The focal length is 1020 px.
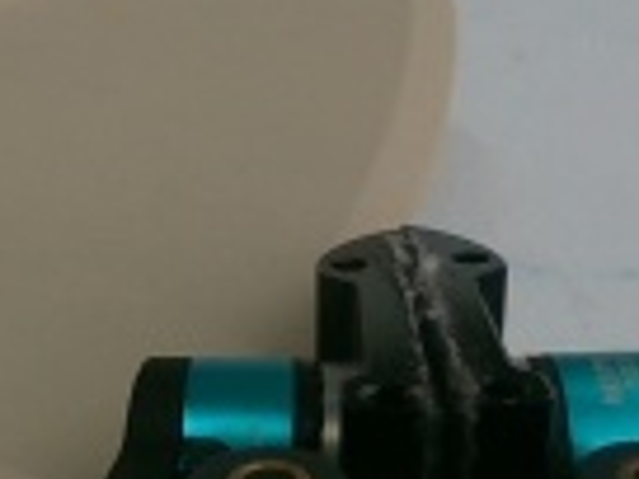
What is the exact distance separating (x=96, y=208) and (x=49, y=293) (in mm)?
16

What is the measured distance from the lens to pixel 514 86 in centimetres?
18.5

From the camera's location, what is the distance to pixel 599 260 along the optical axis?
0.531 feet

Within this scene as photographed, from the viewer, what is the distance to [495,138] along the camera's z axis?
0.175 metres

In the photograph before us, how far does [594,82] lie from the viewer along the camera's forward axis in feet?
0.621

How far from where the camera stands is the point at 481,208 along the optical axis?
0.539ft

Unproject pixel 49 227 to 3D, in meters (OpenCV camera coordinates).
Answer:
(-0.034, -0.001, 0.127)

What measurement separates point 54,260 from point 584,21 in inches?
4.81

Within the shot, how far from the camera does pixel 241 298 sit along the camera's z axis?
4.90 inches

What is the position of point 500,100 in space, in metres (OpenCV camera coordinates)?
(0.032, -0.024, 0.182)

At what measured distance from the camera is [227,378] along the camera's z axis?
84 mm

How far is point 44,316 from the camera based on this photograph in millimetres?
117

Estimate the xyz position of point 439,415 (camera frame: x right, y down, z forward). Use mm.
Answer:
(9, 14, 79)

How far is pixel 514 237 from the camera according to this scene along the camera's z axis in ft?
0.531

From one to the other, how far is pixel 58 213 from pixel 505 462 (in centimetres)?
7.3
